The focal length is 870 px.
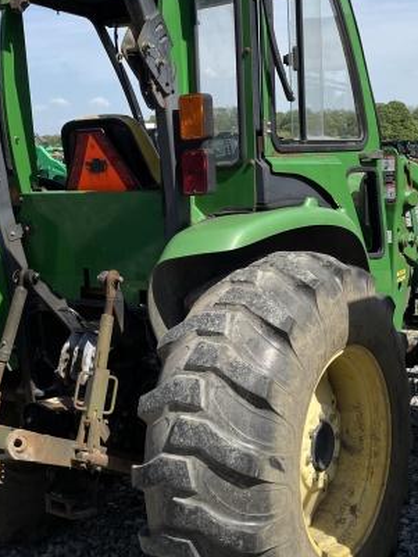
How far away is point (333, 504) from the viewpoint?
347cm

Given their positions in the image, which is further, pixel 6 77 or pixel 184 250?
pixel 6 77

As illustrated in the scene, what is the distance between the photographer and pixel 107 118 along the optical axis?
3.52 m

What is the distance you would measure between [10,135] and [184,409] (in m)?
1.68

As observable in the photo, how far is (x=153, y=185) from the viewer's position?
3.48m

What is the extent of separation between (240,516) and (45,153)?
3.17 m

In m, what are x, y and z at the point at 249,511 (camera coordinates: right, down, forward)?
(0.12, 0.68, 2.60)

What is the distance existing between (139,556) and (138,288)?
1.19m

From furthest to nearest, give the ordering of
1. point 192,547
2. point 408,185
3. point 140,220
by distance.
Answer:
point 408,185, point 140,220, point 192,547

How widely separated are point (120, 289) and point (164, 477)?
106cm

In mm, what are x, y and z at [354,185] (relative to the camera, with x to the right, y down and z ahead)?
(712, -456, 4262)

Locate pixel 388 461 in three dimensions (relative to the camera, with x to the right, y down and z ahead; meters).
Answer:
(0.69, 0.71, 3.45)

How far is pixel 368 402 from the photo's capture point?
3.49 m

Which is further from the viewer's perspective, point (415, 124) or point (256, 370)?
point (415, 124)

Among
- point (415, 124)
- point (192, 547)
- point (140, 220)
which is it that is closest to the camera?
point (192, 547)

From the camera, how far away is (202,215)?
3271 mm

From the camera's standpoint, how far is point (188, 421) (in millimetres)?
2557

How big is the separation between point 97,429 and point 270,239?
984 millimetres

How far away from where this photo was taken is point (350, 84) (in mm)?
4274

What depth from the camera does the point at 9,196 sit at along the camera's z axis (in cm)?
349

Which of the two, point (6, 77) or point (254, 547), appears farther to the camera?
point (6, 77)

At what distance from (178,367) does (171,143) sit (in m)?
0.81

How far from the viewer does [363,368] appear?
342 centimetres
